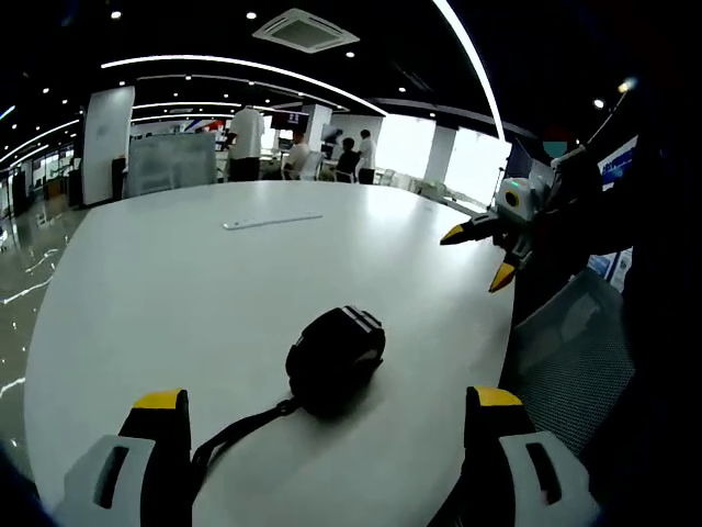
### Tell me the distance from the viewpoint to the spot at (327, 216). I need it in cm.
62.4cm.

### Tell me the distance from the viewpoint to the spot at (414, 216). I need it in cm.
80.7cm.

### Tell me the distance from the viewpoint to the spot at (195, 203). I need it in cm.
59.3cm.

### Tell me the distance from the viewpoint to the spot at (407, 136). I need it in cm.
568.5cm.

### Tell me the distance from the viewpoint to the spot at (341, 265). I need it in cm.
40.4cm.

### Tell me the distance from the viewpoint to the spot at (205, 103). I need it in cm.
450.1cm.

